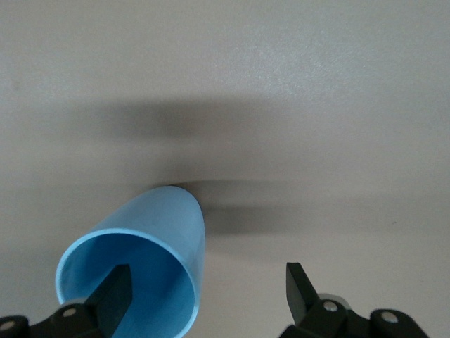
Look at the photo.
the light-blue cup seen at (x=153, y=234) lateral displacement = 0.026 m left.
